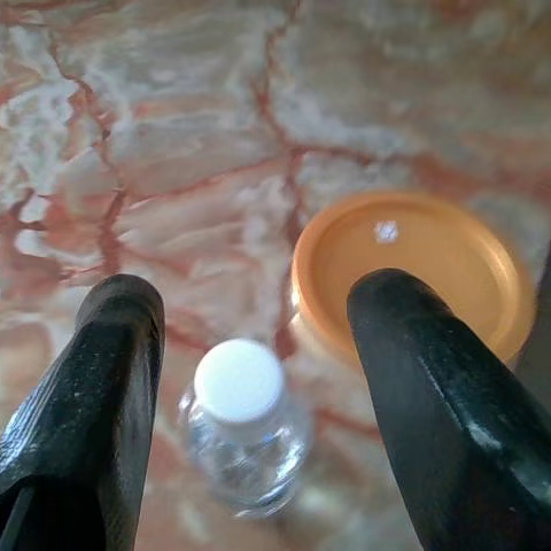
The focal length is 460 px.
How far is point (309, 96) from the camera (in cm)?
45.1
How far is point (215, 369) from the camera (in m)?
0.153
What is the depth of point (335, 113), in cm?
43.5
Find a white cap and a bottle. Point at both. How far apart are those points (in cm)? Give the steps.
White cap: at (240, 379), depth ≈ 15.0 cm
Bottle: at (248, 429), depth ≈ 14.8 cm
Gap across the image ≈ 1.6 cm
Depth gap = 15.0 - 14.8 = 0.2 cm
Total distance = √(gap across the image² + depth gap²) = √(1.6² + 0.2²) = 1.6 cm
